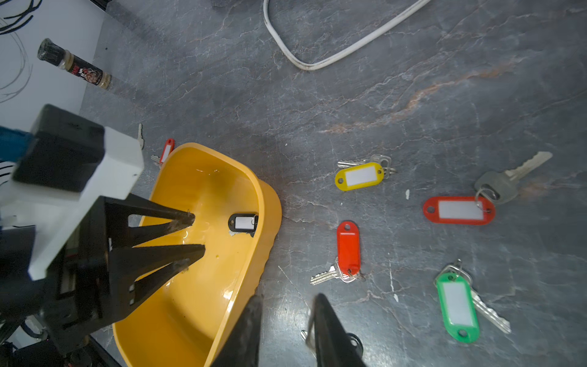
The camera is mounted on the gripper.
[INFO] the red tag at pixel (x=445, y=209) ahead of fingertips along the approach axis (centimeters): 9
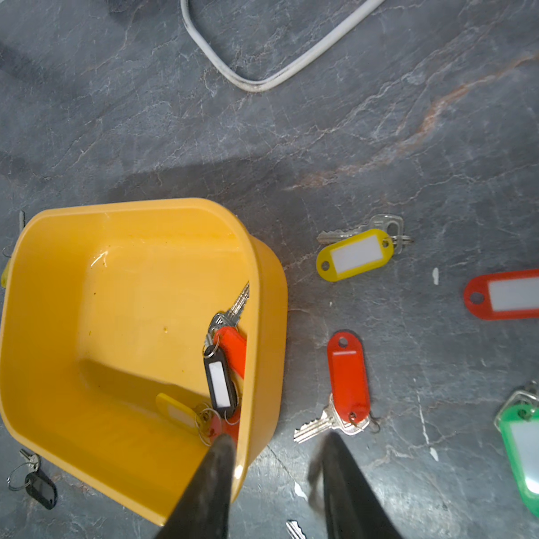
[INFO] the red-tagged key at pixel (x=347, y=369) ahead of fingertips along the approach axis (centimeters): 8
